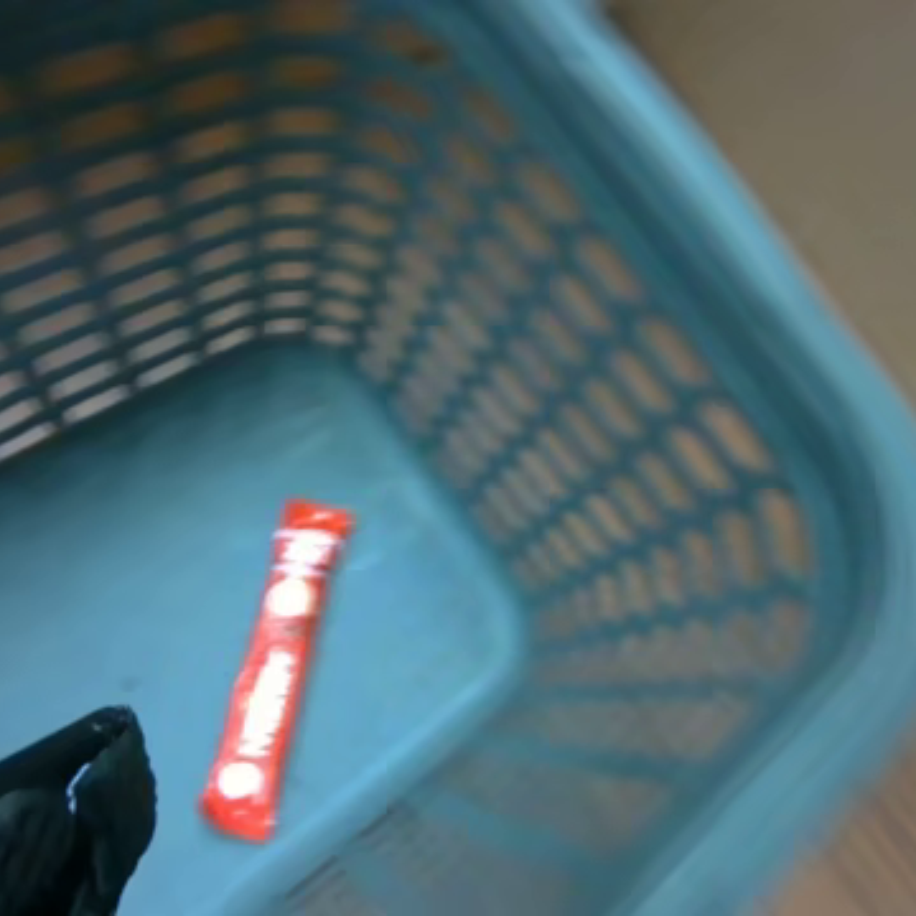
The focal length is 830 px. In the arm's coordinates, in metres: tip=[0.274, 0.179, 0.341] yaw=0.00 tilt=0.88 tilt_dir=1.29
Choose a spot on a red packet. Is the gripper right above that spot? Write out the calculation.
Red packet: pixel (240, 790)
Spot straight below the gripper: (328, 774)
Gap right in the picture ≈ -0.038 m
Gap up in the picture ≈ -0.007 m
Picture right, in the arm's axes = (cos(yaw), sin(yaw)) = (cos(0.00), sin(0.00)) = (1.000, 0.000)
Picture up, in the arm's axes = (-sin(yaw), cos(yaw)) = (0.000, 1.000)
Move = gap right * picture right + gap up * picture up = -0.038 * (1.000, 0.000) + (-0.007) * (0.000, 1.000) = (-0.038, -0.007) m
Goal = tip + move = (0.274, 0.179) + (-0.038, -0.007) = (0.236, 0.172) m
Length of the move = sqrt((-0.038)^2 + (-0.007)^2) = 0.039 m
Lined up (within 0.02 m)? 0.039 >= 0.02, so no
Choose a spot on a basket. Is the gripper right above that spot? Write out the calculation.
Basket: pixel (202, 258)
Spot straight below the gripper: (328, 774)
Gap right in the picture ≈ -0.080 m
Gap up in the picture ≈ 0.204 m
Picture right, in the arm's axes = (cos(yaw), sin(yaw)) = (cos(0.00), sin(0.00)) = (1.000, 0.000)
Picture up, in the arm's axes = (-sin(yaw), cos(yaw)) = (0.000, 1.000)
Move = gap right * picture right + gap up * picture up = -0.080 * (1.000, 0.000) + 0.204 * (0.000, 1.000) = (-0.080, 0.204) m
Goal = tip + move = (0.274, 0.179) + (-0.080, 0.204) = (0.194, 0.383) m
Length of the move = sqrt((-0.080)^2 + 0.204^2) = 0.219 m
Lined up (within 0.02 m)? 0.219 >= 0.02, so no
